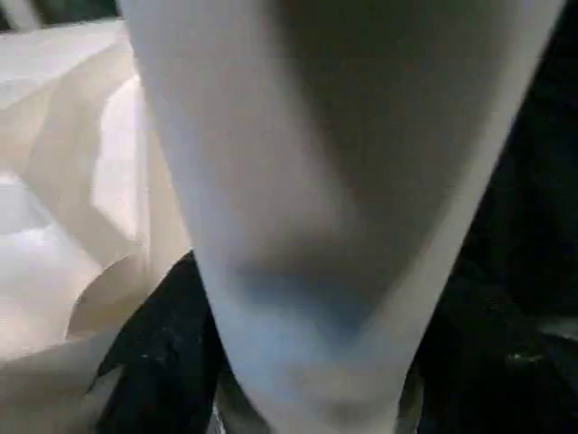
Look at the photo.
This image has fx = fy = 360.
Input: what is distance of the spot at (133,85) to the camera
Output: Depth: 304 mm.
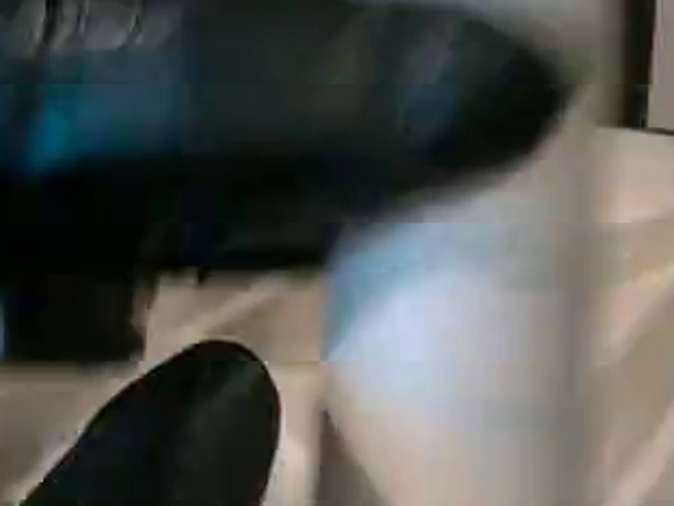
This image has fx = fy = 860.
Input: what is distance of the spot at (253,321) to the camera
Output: Depth: 398 mm.
